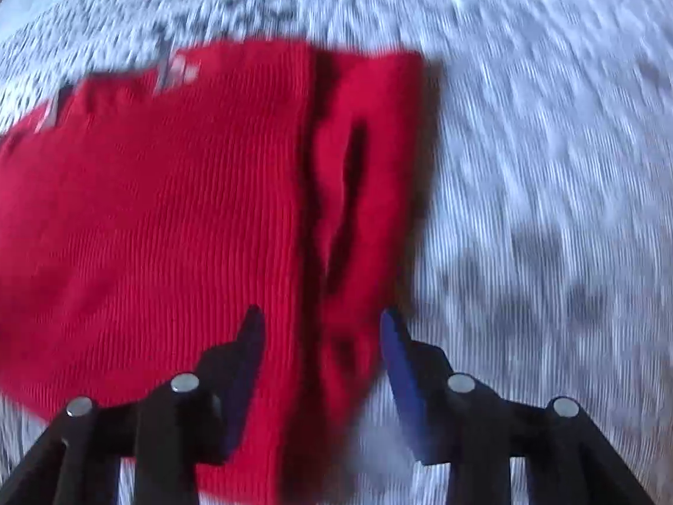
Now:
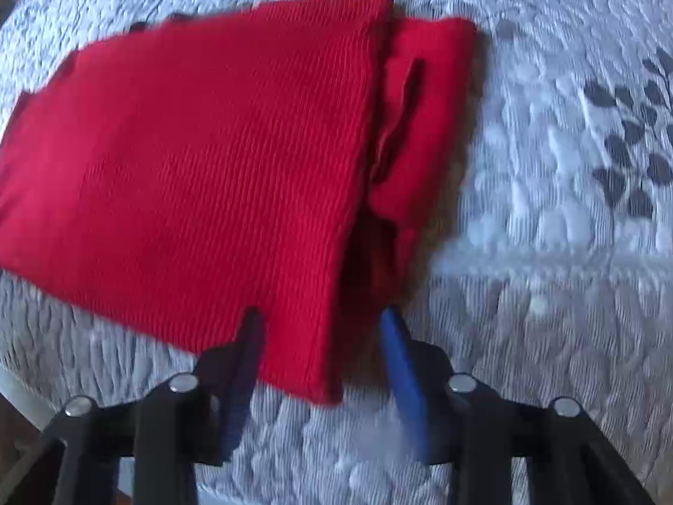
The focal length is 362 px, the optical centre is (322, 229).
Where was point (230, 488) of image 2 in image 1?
out of view
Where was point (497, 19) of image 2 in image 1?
hidden
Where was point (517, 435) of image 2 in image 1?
on the gripper
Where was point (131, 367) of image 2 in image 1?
out of view
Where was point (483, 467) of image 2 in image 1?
on the gripper
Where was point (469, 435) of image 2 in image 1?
on the gripper
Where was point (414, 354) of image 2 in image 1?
on the gripper
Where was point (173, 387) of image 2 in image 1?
on the gripper
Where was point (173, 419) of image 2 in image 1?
on the gripper
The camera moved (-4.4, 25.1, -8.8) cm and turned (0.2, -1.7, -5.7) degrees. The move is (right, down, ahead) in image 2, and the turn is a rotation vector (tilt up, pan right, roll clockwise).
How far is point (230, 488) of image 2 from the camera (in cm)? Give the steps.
Same point in image 1: out of view, so can't triangulate
Estimated depth ≈ 16.6 cm
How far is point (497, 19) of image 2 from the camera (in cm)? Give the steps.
Same point in image 1: hidden, so can't triangulate
Estimated depth ≈ 20.2 cm
